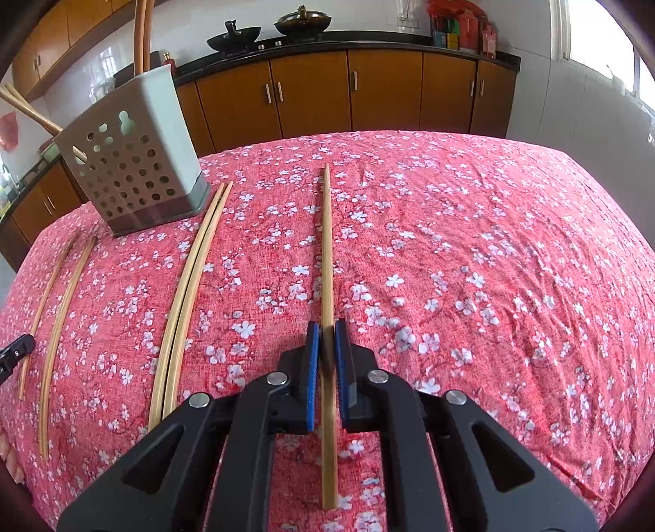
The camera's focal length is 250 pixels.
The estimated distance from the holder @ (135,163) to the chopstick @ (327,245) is 181 mm.
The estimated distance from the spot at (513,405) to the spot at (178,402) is 179 mm.
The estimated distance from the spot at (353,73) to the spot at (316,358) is 1338 mm.
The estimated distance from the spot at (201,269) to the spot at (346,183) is 144 mm.
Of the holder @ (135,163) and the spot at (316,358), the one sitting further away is the holder @ (135,163).
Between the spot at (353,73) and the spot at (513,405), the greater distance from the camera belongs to the spot at (353,73).
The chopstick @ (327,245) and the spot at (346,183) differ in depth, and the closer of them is the chopstick @ (327,245).
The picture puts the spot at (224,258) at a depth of 172 mm.
